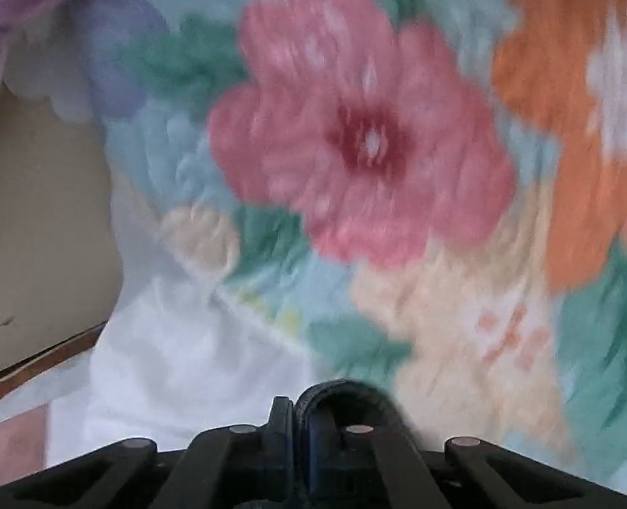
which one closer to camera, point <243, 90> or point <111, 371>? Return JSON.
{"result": "point <243, 90>"}
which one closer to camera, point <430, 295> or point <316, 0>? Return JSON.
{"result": "point <316, 0>"}
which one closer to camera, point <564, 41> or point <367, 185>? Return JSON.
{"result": "point <564, 41>"}
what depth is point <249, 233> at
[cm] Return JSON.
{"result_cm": 26.5}
